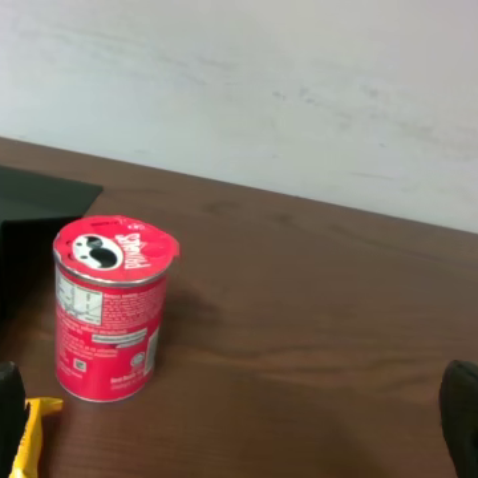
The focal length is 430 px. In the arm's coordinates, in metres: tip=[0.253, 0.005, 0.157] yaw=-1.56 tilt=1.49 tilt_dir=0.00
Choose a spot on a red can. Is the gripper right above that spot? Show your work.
Red can: pixel (116, 252)
Going straight down, the gripper lands: below the picture
Gap right in the picture ≈ -0.054 m
Gap up in the picture ≈ 0.150 m
Picture right, in the arm's axes = (cos(yaw), sin(yaw)) = (cos(-1.56), sin(-1.56)) = (0.011, -1.000)
Picture up, in the arm's axes = (-sin(yaw), cos(yaw)) = (1.000, 0.011)
Move = gap right × picture right + gap up × picture up = -0.054 × (0.011, -1.000) + 0.150 × (1.000, 0.011) = (0.149, 0.056) m
Target = tip + move = (0.253, 0.005) + (0.149, 0.056) = (0.402, 0.061) m
Length of the move = √(0.149² + 0.056²) = 0.159 m
Lined up (within 0.02 m)? 0.159 ≥ 0.02, so no
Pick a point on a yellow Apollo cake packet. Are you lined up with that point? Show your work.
Yellow Apollo cake packet: pixel (45, 405)
Going straight down, the gripper lands: below the picture
Gap right in the picture ≈ -0.079 m
Gap up in the picture ≈ 0.101 m
Picture right, in the arm's axes = (cos(yaw), sin(yaw)) = (cos(-1.56), sin(-1.56)) = (0.011, -1.000)
Picture up, in the arm's axes = (-sin(yaw), cos(yaw)) = (1.000, 0.011)
Move = gap right × picture right + gap up × picture up = -0.079 × (0.011, -1.000) + 0.101 × (1.000, 0.011) = (0.100, 0.080) m
Target = tip + move = (0.253, 0.005) + (0.100, 0.080) = (0.353, 0.085) m
Length of the move = √(0.100² + 0.080²) = 0.128 m
Lined up (within 0.02 m)? 0.128 ≥ 0.02, so no
